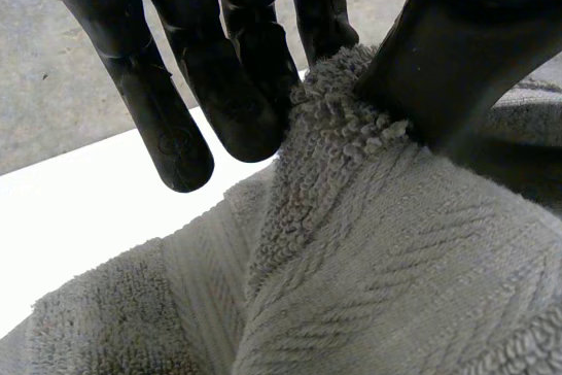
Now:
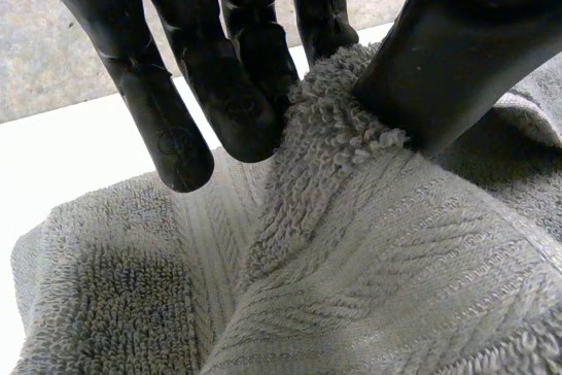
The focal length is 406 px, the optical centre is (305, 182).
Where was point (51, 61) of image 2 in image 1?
[26, 114]
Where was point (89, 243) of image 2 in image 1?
[83, 350]
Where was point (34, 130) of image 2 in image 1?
[12, 190]
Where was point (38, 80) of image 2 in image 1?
[13, 136]
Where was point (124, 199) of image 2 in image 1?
[116, 283]
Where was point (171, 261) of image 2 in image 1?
[177, 360]
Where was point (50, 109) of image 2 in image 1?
[28, 164]
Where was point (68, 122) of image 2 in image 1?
[48, 178]
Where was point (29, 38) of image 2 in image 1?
[1, 94]
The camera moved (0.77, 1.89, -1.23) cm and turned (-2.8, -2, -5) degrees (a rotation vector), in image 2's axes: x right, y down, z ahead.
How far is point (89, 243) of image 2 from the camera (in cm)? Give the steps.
In image 1: (83, 350)
Lens distortion: small
Without the rotation = (83, 350) rotated by (2.8, 2, 5) degrees = (92, 306)
Parallax in y = 306 - 243 = 63 px
Pixels from centre = 306 - 182 = 124 px
Depth = (focal length × move down - pixels from centre × move ahead) / parallax = (406 × 1.89 - 124 × (-1.23)) / 63 = (767.34 - (-152.52)) / 63 = 919.86 / 63 = 14.6 cm
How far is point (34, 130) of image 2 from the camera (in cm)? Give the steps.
In image 1: (12, 190)
Lens distortion: small
Without the rotation = (12, 190) rotated by (2.8, 2, 5) degrees = (34, 146)
Parallax in y = 146 - 130 = 16 px
Pixels from centre = 146 - 182 = -36 px
Depth = (focal length × move down - pixels from centre × move ahead) / parallax = (406 × 1.89 - (-36) × (-1.23)) / 16 = (767.34 - 44.28) / 16 = 723.06 / 16 = 45.2 cm
